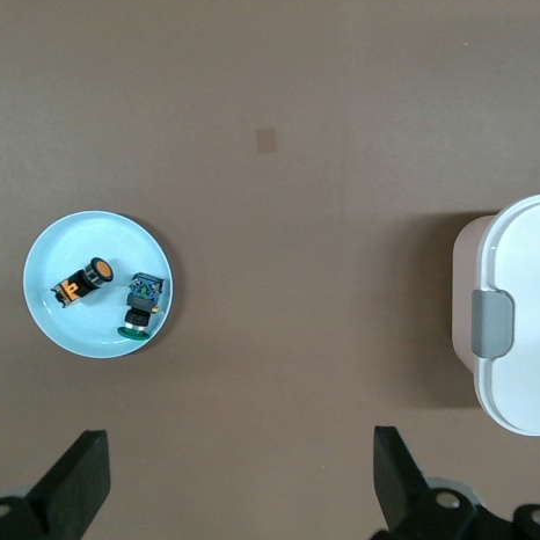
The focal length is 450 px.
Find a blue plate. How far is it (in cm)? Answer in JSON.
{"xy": [85, 326], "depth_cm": 57.5}
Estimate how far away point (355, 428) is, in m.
0.59
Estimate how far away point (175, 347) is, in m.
0.58
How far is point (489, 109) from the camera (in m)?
0.54
